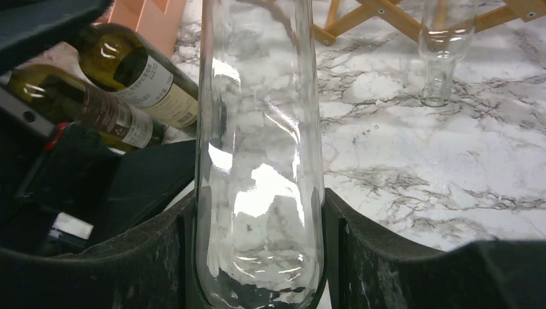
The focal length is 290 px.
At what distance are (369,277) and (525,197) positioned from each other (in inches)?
15.23

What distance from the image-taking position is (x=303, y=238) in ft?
0.372

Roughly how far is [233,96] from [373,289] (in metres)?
0.096

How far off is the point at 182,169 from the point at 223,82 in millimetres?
64

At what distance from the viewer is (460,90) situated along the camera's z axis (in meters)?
0.380

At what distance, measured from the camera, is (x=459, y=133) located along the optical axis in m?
0.368

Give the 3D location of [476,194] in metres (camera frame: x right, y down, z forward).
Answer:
(0.251, 0.049, 0.348)

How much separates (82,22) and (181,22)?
0.500 metres

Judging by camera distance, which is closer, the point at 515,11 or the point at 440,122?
the point at 515,11

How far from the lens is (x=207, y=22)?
14.0 cm

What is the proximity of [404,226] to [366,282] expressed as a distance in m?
0.335

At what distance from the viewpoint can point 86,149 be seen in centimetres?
17.5

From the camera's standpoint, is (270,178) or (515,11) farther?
(515,11)

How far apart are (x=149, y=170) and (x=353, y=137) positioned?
0.981 feet

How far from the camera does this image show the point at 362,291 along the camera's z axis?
0.070 m

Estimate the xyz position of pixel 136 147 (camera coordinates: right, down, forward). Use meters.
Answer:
(-0.212, -0.011, 0.446)

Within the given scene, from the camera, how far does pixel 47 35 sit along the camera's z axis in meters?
0.096

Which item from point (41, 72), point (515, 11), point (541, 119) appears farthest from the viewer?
point (541, 119)

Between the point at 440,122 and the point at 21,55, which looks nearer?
the point at 21,55

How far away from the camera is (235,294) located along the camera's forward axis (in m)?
0.107

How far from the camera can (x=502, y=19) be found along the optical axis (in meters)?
0.319

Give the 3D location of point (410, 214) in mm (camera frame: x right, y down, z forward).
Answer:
(177, 77, 363)

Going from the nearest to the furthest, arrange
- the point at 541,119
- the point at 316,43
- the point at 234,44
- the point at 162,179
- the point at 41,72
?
the point at 234,44, the point at 162,179, the point at 41,72, the point at 541,119, the point at 316,43
